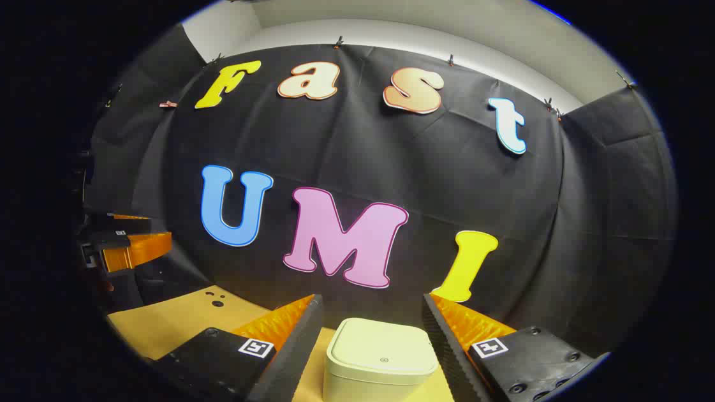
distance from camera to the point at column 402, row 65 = 0.61 meters
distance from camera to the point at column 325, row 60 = 0.64 meters
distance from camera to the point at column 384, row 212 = 0.58 meters
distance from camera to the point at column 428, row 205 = 0.58 meters
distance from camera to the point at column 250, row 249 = 0.63 meters
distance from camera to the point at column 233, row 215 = 0.61 meters
